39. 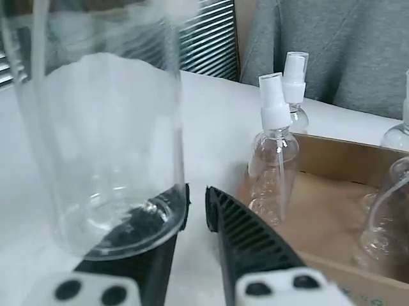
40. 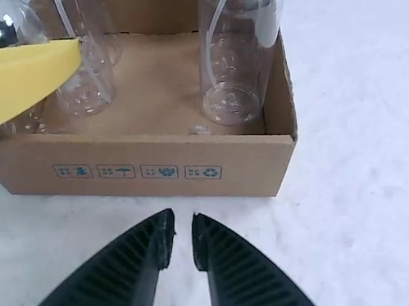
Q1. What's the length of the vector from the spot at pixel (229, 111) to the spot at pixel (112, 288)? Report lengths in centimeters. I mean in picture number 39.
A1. 48.7 cm.

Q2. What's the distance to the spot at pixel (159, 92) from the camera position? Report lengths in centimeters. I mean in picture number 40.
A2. 26.6 cm.

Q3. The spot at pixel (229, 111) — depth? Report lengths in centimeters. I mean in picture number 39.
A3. 54.4 cm.

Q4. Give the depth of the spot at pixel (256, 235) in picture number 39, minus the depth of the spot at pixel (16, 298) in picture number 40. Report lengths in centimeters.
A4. -7.9 cm.

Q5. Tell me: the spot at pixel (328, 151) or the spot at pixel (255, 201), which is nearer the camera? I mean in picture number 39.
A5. The spot at pixel (255, 201).

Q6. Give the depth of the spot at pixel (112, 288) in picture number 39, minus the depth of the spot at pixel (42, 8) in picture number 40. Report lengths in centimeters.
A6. -11.7 cm.

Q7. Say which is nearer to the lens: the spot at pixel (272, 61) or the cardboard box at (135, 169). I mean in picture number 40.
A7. The cardboard box at (135, 169).

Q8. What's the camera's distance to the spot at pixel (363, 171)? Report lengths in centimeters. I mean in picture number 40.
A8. 23.3 cm.

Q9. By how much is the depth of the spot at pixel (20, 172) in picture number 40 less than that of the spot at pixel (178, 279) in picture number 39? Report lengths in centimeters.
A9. 7.5 cm.

